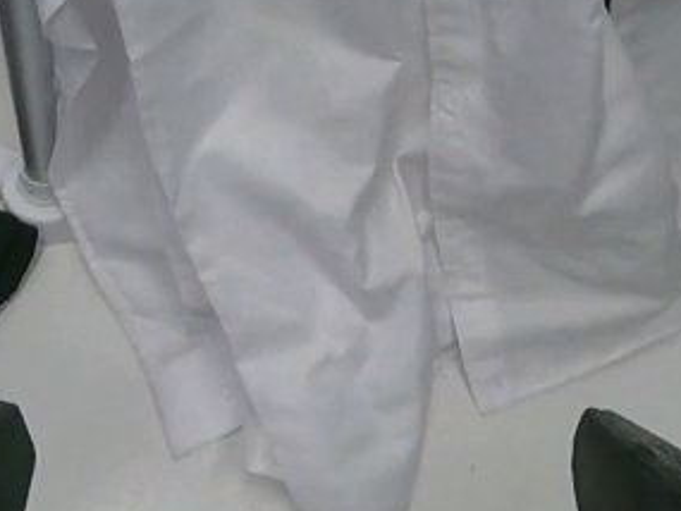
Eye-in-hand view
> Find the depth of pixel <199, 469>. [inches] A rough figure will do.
22 inches
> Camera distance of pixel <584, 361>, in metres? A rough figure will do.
0.63 metres
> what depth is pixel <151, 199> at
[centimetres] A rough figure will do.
60 centimetres
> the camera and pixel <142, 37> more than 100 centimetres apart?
no
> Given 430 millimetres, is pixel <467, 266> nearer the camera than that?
no
